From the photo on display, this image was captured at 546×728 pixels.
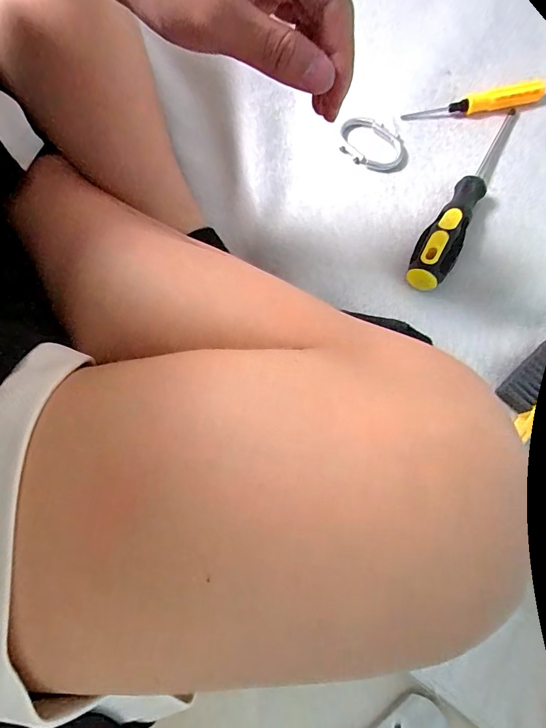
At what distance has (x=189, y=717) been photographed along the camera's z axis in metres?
0.248

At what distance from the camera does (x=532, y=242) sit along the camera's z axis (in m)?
0.326

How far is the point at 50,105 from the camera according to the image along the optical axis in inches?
11.89

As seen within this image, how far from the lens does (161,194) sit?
1.164 ft

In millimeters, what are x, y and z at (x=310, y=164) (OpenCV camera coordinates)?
(34, -182, 364)

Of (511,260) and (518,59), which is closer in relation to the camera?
(511,260)

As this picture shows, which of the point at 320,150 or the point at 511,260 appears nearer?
the point at 511,260

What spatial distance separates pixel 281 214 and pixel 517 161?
21.7 cm

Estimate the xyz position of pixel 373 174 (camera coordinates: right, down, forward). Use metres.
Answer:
(0.091, -0.172, 0.362)

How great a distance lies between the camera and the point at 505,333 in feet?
1.007

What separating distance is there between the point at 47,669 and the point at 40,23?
1.163 ft

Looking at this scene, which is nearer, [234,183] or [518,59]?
[234,183]

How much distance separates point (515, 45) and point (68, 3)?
1.294 ft

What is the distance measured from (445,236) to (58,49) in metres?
0.303

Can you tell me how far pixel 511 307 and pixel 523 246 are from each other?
0.060m

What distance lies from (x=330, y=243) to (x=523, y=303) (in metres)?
0.157

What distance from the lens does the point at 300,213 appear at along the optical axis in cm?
34.4

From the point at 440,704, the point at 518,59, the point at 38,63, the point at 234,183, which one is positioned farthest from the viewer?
the point at 518,59

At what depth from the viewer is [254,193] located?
0.339 meters

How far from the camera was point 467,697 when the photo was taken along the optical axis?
238 millimetres

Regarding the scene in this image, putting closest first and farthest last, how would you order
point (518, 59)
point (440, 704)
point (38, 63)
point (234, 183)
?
point (440, 704)
point (38, 63)
point (234, 183)
point (518, 59)

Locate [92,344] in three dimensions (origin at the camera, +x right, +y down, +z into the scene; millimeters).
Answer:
(-85, -9, 188)

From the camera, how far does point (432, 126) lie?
37.3 cm
